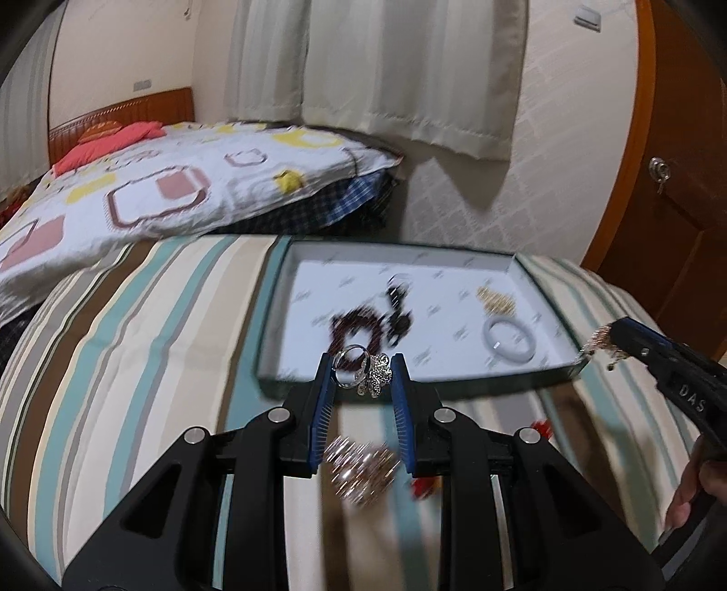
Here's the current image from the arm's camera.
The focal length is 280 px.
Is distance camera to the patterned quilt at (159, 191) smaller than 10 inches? no
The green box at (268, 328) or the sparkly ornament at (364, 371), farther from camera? The more distant is the green box.
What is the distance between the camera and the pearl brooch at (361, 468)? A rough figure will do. Close to 6 inches.
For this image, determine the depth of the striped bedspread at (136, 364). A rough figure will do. The camera is 8 inches from the striped bedspread at (136, 364).
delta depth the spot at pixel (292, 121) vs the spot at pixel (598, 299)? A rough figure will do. Depth difference is 28 inches.
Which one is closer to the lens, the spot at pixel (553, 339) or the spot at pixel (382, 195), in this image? Closer: the spot at pixel (553, 339)
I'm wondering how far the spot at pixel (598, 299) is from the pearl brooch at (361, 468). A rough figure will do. Approximately 20 inches.
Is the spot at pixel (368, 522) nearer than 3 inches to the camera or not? no
